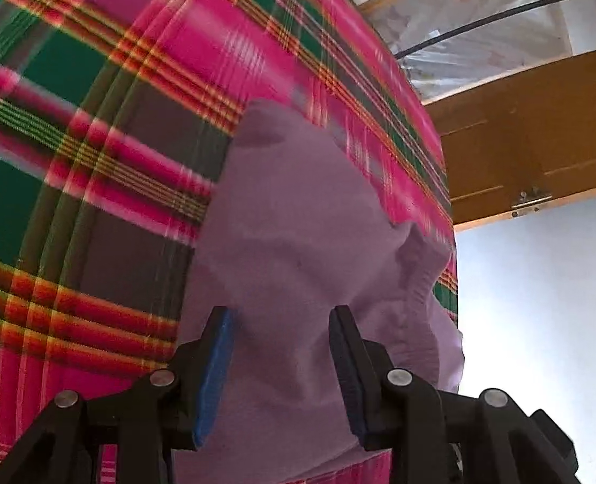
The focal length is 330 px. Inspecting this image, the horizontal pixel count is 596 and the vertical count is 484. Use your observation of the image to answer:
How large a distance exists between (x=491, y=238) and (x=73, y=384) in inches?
65.35

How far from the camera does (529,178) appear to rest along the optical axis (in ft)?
3.554

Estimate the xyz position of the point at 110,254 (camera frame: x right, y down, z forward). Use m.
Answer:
(-0.080, 0.006, 0.124)

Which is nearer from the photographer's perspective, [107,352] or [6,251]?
[6,251]

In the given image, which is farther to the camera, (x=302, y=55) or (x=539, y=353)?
(x=539, y=353)

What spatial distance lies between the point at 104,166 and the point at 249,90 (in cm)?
13.1

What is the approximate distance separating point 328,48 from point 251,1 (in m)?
0.129

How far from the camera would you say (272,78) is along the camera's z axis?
0.245m

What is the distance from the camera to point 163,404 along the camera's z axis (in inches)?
2.73

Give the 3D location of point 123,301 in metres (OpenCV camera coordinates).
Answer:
(-0.074, 0.026, 0.125)

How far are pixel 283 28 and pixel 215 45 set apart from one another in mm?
116

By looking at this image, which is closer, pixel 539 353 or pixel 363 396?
pixel 363 396

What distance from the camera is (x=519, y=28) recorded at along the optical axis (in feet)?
4.126

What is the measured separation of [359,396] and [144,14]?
22.6 centimetres

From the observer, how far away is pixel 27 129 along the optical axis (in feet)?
0.318

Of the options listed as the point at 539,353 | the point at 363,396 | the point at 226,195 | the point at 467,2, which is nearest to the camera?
the point at 363,396

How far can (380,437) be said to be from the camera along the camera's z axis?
0.067 m

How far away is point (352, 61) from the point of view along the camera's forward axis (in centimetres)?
39.9

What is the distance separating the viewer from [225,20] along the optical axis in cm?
21.2

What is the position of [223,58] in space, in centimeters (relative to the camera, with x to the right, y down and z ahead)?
(-5.2, -13.1, 20.4)

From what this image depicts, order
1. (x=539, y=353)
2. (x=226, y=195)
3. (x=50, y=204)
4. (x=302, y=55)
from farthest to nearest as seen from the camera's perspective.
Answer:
(x=539, y=353)
(x=302, y=55)
(x=226, y=195)
(x=50, y=204)

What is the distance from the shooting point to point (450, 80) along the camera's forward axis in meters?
1.754
